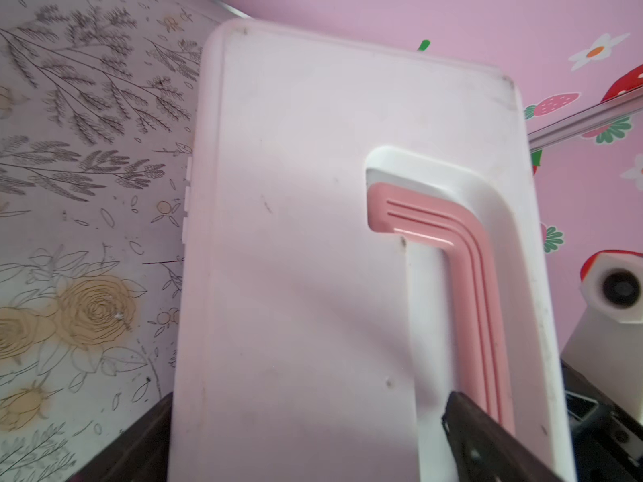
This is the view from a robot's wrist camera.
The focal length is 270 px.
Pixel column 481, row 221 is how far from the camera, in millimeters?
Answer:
Around 112 millimeters.
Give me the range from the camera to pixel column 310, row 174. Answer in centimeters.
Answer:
About 8.9 centimeters from the camera.
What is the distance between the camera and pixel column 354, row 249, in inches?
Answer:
Approximately 3.5 inches.
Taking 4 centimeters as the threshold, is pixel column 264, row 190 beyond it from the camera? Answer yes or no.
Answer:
Yes
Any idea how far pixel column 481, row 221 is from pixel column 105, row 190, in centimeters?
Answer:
Just about 22.7 centimeters.
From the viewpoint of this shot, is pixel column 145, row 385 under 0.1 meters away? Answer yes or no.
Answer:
No
